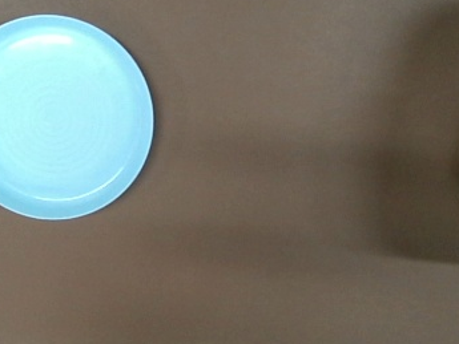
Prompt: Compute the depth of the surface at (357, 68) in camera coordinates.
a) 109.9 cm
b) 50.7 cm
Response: b)

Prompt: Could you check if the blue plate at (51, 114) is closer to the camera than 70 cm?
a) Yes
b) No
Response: a)

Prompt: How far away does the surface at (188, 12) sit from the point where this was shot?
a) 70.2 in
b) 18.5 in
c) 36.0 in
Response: b)

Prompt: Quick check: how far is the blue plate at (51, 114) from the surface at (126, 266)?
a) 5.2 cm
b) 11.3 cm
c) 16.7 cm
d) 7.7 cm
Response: c)

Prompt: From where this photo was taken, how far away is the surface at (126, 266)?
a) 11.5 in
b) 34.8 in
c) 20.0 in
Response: c)

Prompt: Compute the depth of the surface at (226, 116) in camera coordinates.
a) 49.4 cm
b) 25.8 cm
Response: a)

